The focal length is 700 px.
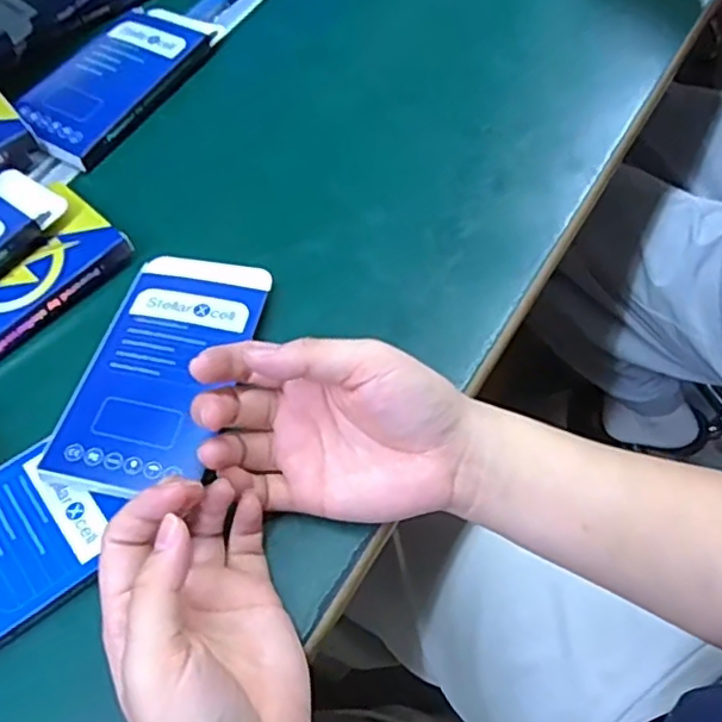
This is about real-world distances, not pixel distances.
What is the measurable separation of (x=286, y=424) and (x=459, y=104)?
0.27m

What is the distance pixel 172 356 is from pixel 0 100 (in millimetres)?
239

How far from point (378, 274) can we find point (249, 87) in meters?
0.19

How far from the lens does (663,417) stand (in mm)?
916

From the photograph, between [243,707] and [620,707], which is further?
[620,707]

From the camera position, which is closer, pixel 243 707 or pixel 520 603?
pixel 243 707

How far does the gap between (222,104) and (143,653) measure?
0.39 meters

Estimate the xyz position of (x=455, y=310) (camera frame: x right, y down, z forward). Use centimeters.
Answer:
(5.5, -2.8, 40.8)

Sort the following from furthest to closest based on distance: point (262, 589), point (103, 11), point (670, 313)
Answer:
point (670, 313), point (103, 11), point (262, 589)

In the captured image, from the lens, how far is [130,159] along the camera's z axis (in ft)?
1.59

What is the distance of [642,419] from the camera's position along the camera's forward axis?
36.52 inches

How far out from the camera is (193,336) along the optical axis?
1.275ft

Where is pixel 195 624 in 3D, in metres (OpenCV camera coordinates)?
(-0.070, 0.113, 0.293)

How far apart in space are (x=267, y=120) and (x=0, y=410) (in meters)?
0.26

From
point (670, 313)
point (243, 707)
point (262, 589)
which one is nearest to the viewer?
point (243, 707)

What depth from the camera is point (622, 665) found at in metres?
0.43

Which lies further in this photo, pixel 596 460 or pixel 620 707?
pixel 620 707

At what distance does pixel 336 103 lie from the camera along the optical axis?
1.627 ft

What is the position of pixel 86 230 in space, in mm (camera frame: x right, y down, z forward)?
(-163, -75, 430)

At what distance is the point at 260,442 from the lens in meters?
0.34

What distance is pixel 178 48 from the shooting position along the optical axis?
1.673 feet

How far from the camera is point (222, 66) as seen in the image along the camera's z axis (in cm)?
52.4

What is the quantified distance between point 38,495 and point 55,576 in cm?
4.4
